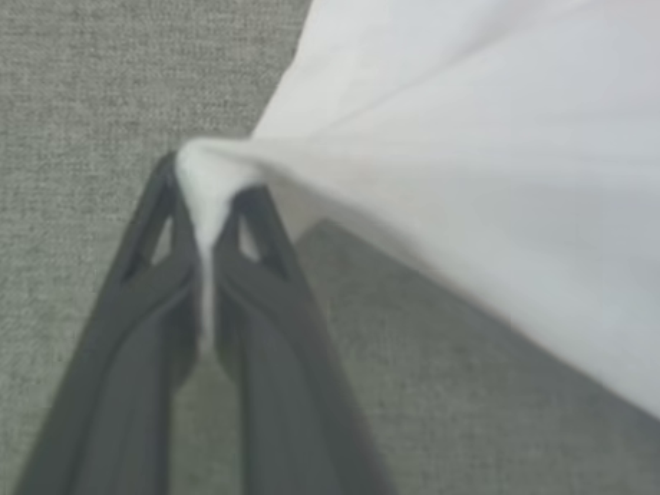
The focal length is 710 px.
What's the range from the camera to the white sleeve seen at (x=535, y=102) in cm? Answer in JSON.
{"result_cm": 14.9}
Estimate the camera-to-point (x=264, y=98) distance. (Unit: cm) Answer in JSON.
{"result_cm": 15.0}
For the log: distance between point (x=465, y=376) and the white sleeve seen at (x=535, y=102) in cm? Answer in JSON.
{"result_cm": 5.7}
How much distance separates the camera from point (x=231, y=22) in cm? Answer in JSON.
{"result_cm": 15.4}
